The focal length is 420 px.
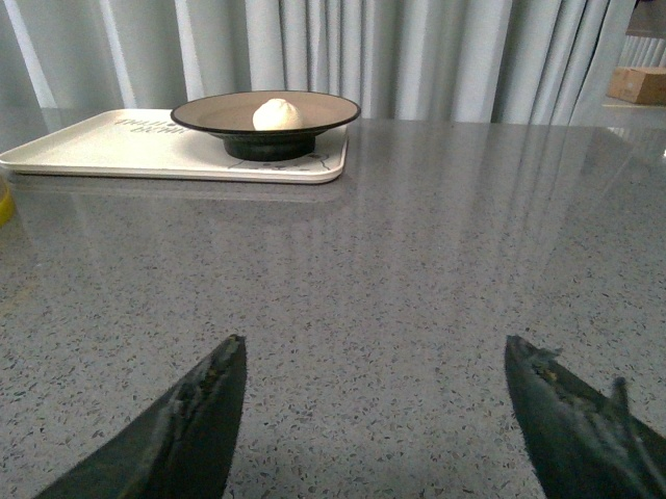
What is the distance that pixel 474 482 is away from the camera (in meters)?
0.157

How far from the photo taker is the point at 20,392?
191 millimetres

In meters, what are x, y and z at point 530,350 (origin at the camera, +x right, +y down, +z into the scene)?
(0.043, 0.021, 0.090)

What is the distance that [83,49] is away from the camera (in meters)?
0.709

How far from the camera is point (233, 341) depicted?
93 mm

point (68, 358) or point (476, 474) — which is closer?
point (476, 474)

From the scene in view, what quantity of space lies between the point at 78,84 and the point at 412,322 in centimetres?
77.8

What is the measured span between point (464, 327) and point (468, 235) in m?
0.122

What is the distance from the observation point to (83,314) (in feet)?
0.789

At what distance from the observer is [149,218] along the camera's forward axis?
1.158ft

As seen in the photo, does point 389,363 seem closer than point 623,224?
Yes

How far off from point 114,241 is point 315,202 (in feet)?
0.568

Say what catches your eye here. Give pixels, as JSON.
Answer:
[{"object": "brown box", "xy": [642, 83]}]

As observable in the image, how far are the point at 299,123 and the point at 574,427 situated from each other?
0.452 metres

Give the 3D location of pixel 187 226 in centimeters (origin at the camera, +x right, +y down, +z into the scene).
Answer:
(-12.0, -2.4, 34.3)

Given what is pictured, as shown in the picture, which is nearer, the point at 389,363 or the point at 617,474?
the point at 617,474

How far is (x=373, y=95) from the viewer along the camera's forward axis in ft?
2.209

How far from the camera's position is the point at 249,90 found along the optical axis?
28.07 inches
